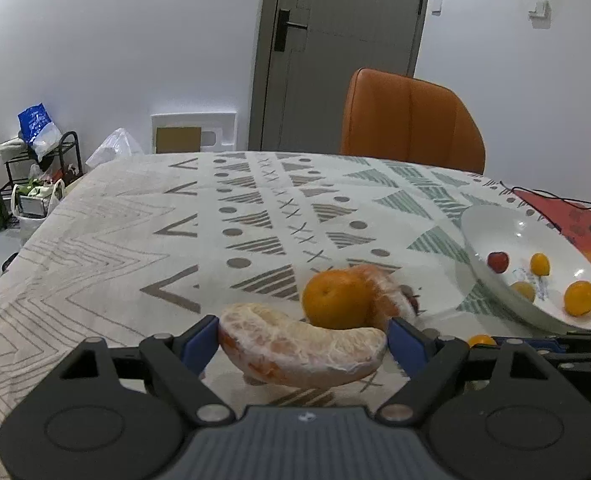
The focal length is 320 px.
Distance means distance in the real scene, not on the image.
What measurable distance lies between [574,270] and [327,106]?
1.514m

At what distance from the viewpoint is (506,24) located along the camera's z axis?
80.6 cm

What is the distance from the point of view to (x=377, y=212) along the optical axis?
331 mm

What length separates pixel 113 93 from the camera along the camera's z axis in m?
1.297

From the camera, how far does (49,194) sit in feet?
3.701

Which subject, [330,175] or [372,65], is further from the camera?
[372,65]

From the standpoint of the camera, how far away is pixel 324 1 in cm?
123.5

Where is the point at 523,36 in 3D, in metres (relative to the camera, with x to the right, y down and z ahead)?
(0.842, -0.775, 0.742)

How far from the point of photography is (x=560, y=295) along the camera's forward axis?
24.3cm

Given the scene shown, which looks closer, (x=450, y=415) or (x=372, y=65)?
(x=450, y=415)

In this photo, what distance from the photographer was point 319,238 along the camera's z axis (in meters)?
0.280

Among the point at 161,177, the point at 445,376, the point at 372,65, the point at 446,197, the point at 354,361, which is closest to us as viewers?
the point at 445,376

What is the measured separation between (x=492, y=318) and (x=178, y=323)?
23.8 centimetres

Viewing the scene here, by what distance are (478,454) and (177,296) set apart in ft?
0.648

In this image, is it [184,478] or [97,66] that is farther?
[97,66]

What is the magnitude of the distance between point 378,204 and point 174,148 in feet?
4.631

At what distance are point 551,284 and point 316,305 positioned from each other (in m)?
0.282

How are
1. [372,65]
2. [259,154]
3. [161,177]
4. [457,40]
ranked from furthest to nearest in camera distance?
[372,65] > [457,40] > [259,154] > [161,177]

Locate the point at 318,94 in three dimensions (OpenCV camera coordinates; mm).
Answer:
(114, -766, 1517)

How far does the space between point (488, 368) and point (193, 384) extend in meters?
0.085

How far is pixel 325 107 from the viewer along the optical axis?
1.564 m

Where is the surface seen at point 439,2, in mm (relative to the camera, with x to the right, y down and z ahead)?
(743, -1269, 1168)

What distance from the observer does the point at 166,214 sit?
0.290 metres
